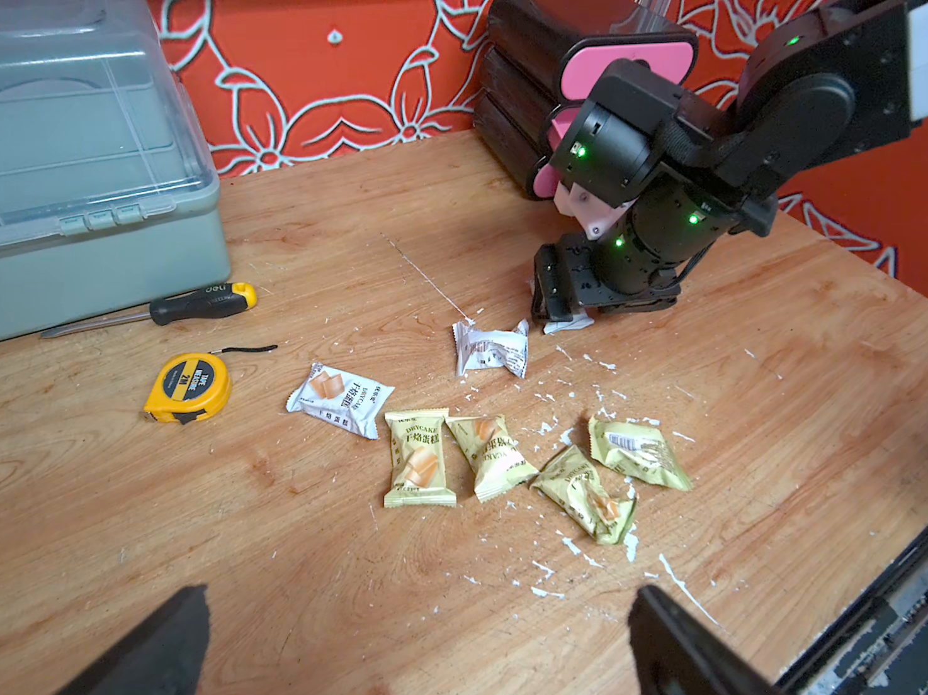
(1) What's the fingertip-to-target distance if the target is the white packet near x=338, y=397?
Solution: 28 centimeters
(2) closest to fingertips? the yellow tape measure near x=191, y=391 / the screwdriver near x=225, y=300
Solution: the yellow tape measure
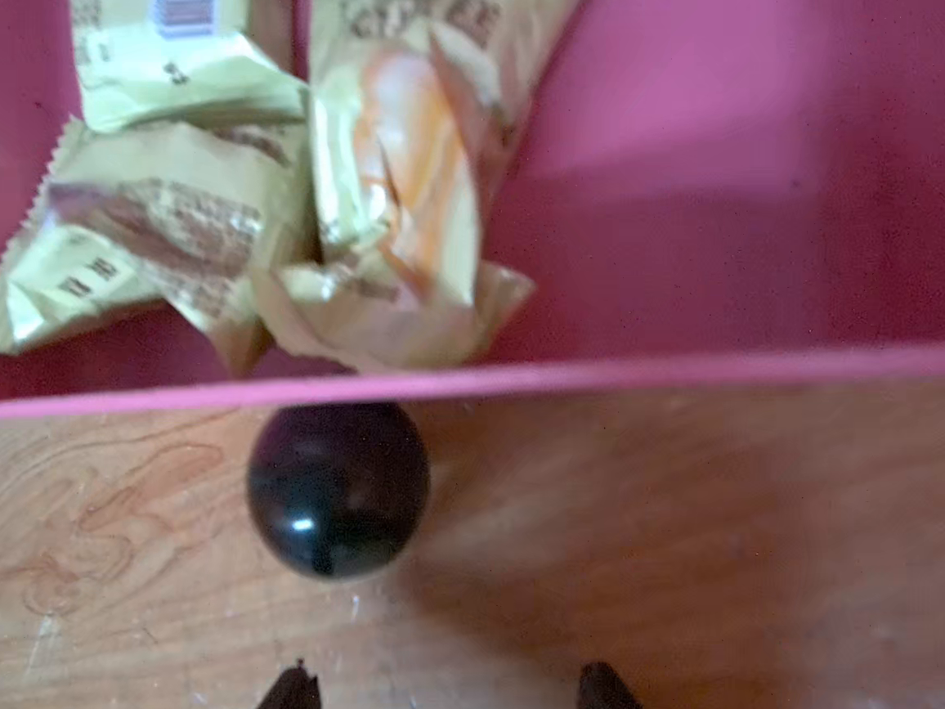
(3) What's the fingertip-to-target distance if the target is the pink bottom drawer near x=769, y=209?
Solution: 9 centimeters
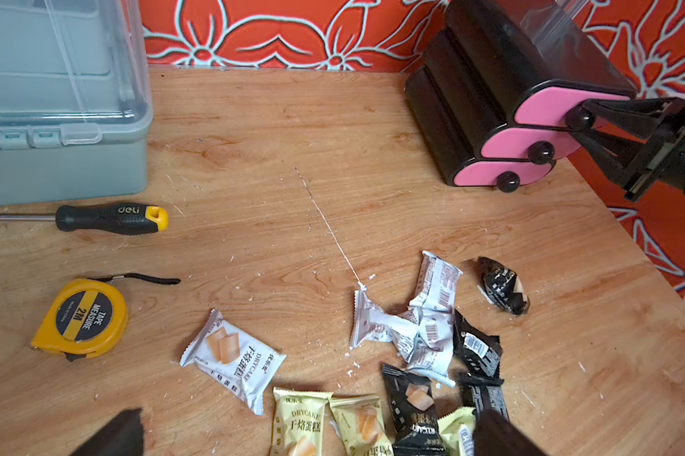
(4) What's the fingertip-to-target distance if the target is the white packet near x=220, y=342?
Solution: 23 centimeters
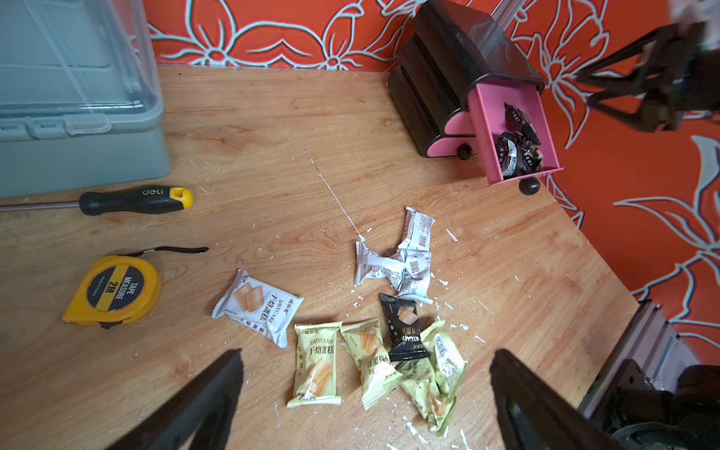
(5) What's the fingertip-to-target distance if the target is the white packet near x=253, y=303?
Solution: 22 centimeters
